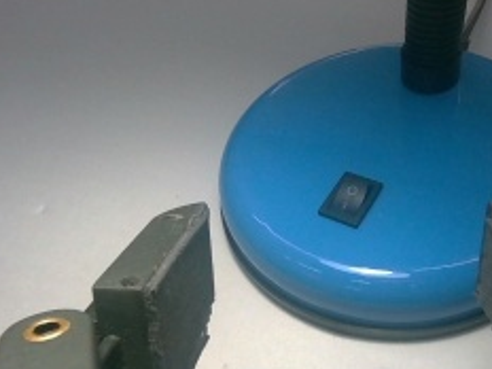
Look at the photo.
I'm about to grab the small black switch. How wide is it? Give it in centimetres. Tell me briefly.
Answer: The small black switch is roughly 1.5 cm across.
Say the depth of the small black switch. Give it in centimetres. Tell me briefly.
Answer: The camera sees the small black switch at a depth of 16.3 cm.
